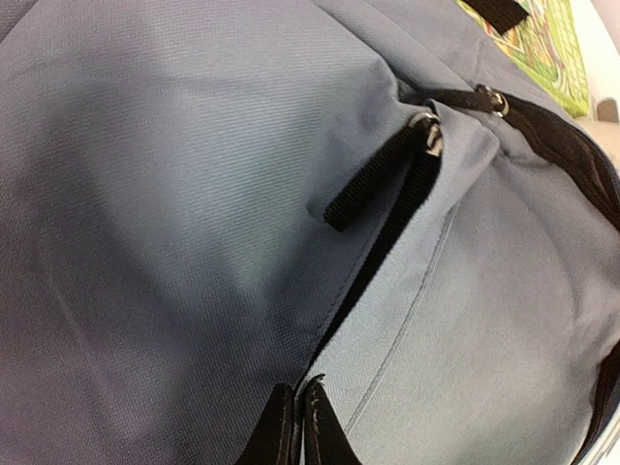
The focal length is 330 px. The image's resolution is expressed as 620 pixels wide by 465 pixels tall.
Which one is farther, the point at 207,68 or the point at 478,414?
the point at 478,414

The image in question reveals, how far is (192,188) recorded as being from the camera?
0.103m

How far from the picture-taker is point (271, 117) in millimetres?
109

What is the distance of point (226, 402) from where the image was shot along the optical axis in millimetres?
107

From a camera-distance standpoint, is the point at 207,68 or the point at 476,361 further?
the point at 476,361

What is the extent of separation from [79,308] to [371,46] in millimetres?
151

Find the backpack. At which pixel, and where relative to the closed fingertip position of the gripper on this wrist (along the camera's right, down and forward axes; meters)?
[195,195], offset (-0.035, -0.062, 0.010)

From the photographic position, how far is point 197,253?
10.6 cm

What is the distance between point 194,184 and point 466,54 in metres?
0.140

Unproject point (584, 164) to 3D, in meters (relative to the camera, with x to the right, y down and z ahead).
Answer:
(0.160, -0.035, 0.137)

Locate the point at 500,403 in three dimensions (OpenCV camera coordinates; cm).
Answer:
(11.5, 10.3, 14.9)

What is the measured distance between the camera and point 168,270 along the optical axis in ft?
0.339

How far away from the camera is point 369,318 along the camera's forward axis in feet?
0.407

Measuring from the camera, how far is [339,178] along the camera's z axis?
4.70 inches

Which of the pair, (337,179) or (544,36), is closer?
(337,179)

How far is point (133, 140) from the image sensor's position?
95 millimetres

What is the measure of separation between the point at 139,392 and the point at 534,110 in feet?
0.718

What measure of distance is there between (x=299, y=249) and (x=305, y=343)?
0.114 feet
